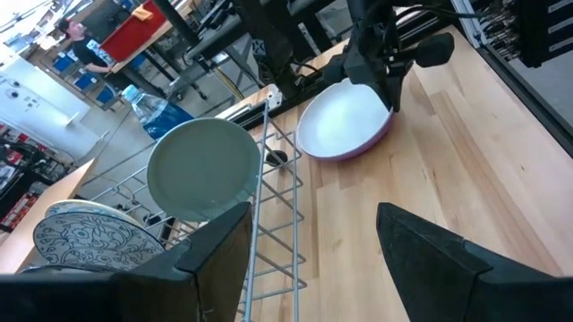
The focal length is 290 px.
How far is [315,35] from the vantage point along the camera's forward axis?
133.2cm

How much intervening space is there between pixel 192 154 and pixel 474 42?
0.502 metres

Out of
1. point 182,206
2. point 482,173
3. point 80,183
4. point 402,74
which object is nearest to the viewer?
point 482,173

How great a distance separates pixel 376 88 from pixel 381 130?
0.224ft

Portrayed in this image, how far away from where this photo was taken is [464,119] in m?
0.419

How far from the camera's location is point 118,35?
2.533 metres

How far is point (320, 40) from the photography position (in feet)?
4.464

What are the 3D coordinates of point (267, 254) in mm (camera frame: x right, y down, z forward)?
(-36, 150, 479)

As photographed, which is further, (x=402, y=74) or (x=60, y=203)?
(x=60, y=203)

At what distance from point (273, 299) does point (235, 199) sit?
17.9 centimetres

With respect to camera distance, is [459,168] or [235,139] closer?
[459,168]

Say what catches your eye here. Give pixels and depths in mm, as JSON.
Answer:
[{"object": "person", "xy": [77, 36], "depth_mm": 3529}]

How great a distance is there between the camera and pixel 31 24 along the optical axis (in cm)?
408.6

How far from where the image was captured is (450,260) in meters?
0.065

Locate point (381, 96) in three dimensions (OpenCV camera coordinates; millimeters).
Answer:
(146, -106, 455)

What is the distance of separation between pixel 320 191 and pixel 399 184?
5.23 inches

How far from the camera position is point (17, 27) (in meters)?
4.015

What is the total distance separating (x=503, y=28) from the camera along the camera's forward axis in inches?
22.69
